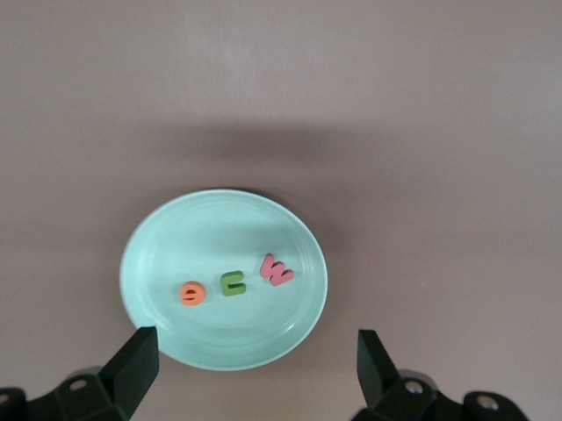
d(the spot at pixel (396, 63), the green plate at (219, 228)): 22.3 cm.
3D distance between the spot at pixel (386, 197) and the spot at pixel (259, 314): 18.1 cm.
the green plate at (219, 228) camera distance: 33.4 cm.
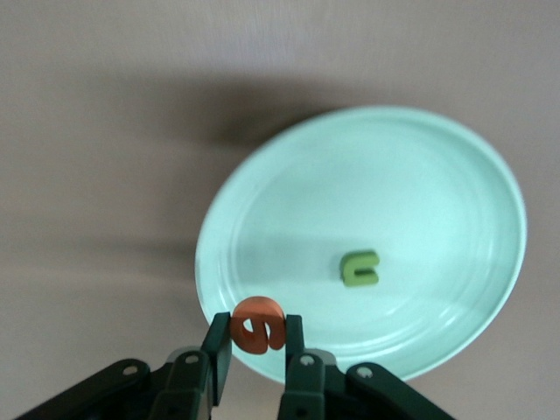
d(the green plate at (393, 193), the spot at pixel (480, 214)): 5.6 cm.
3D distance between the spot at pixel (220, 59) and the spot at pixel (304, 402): 16.1 cm.
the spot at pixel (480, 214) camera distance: 20.7 cm.
